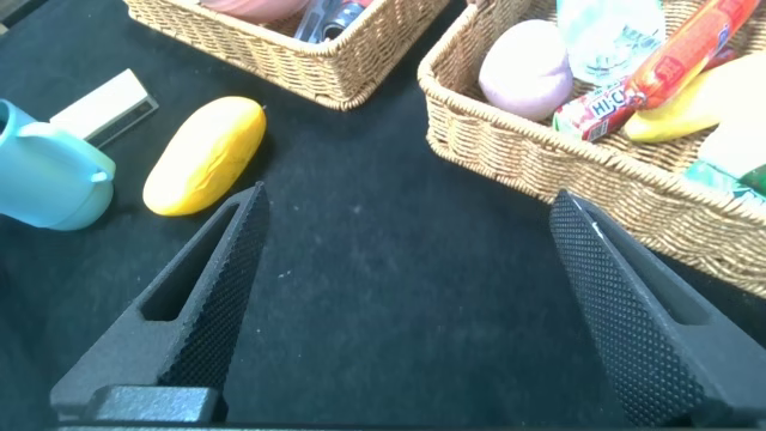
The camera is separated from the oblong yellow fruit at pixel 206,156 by 30 cm.
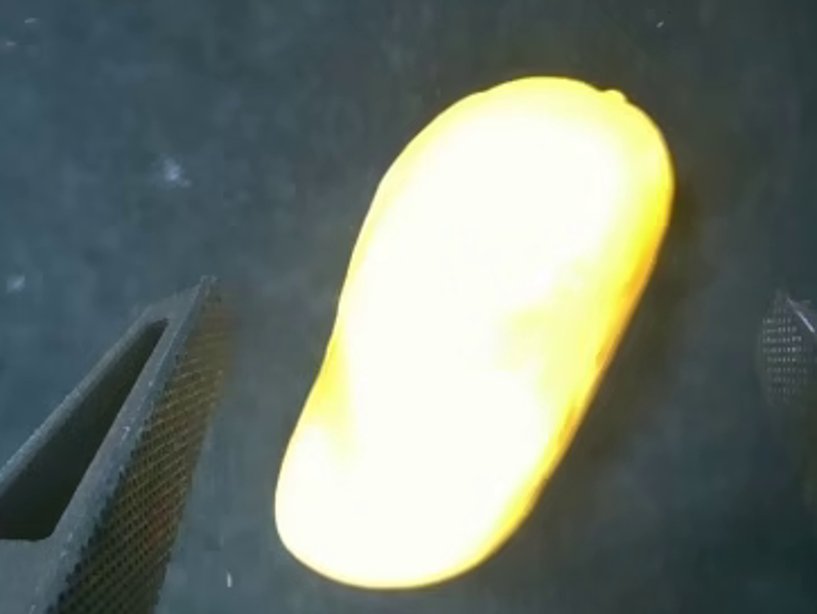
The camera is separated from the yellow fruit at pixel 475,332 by 13 cm.
